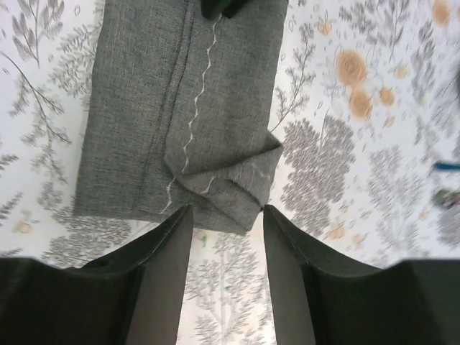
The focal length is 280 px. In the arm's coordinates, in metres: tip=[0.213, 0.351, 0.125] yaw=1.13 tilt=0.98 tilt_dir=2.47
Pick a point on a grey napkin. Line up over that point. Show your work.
Grey napkin: pixel (177, 136)
Where the gripper would land: (188, 204)
Gap right in the picture ≈ -0.013 m
Gap up in the picture ≈ 0.059 m
Picture right, in the arm's axes = (cos(yaw), sin(yaw)) = (cos(1.13), sin(1.13)) = (0.427, 0.904)
Picture up, in the arm's axes = (-sin(yaw), cos(yaw)) = (-0.904, 0.427)
Move = gap right × picture right + gap up × picture up = -0.013 × (0.427, 0.904) + 0.059 × (-0.904, 0.427) = (-0.059, 0.013) m
Target = tip + move = (0.213, 0.351) + (-0.059, 0.013) = (0.154, 0.364) m
Distance to move = √((-0.059)² + 0.013²) = 0.060 m
Lined up to begin with (within 0.02 m)? 0.060 ≥ 0.02, so no
